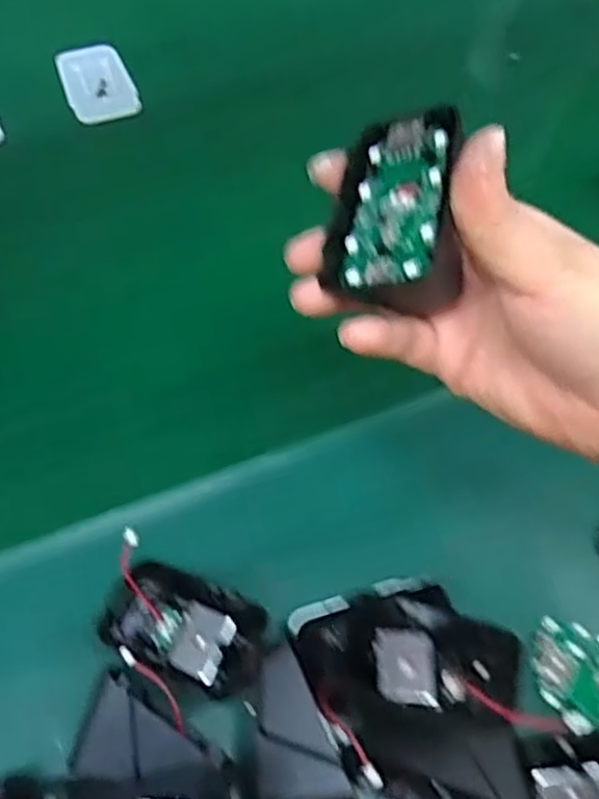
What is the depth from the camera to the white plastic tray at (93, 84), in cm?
53.2
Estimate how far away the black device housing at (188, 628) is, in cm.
33.6
